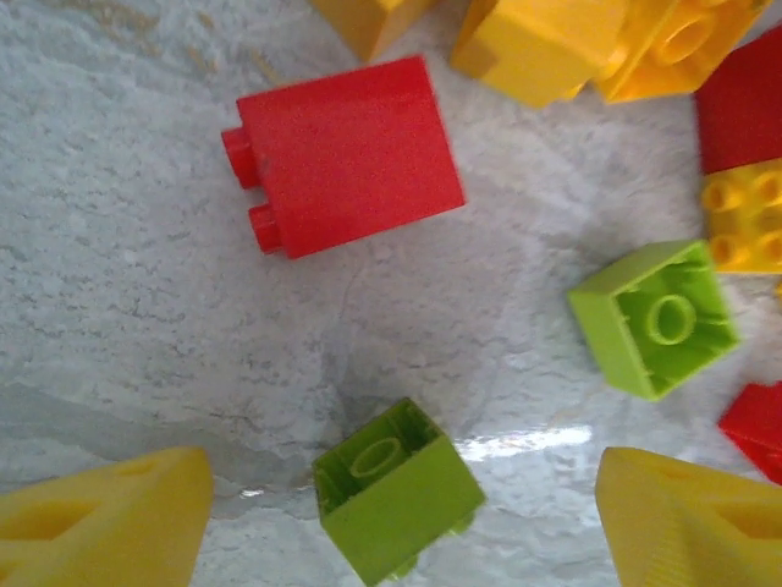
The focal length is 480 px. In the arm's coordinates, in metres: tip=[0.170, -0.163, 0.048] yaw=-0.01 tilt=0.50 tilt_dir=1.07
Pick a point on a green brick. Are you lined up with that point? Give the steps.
Green brick: at (392, 489)
Where the gripper would land: (395, 462)
Gap right in the picture ~ -0.001 m
Gap up in the picture ~ -0.006 m
Picture right, in the arm's axes = (cos(yaw), sin(yaw)) = (cos(-0.01), sin(-0.01)) = (1.000, -0.010)
Picture up, in the arm's axes = (-sin(yaw), cos(yaw)) = (0.010, 1.000)
Move = gap right * picture right + gap up * picture up = -0.001 * (1.000, -0.010) + (-0.006) * (0.010, 1.000) = (-0.001, -0.006) m
New position = tip + move = (0.170, -0.163) + (-0.001, -0.006) = (0.169, -0.169) m
Length of the move = sqrt((-0.001)**2 + (-0.006)**2) = 0.006 m
Lined up (within 0.02 m)? 0.006 < 0.02, so yes
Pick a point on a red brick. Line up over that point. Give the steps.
Red brick: at (348, 153)
Where the gripper would land: (395, 462)
Gap right in the picture ~ -0.010 m
Gap up in the picture ~ 0.062 m
Picture right, in the arm's axes = (cos(yaw), sin(yaw)) = (cos(-0.01), sin(-0.01)) = (1.000, -0.010)
Picture up, in the arm's axes = (-sin(yaw), cos(yaw)) = (0.010, 1.000)
Move = gap right * picture right + gap up * picture up = -0.010 * (1.000, -0.010) + 0.062 * (0.010, 1.000) = (-0.009, 0.062) m
New position = tip + move = (0.170, -0.163) + (-0.009, 0.062) = (0.161, -0.101) m
Length of the move = sqrt((-0.009)**2 + 0.062**2) = 0.063 m
Lined up before moving (within 0.02 m)? 0.063 >= 0.02, so no
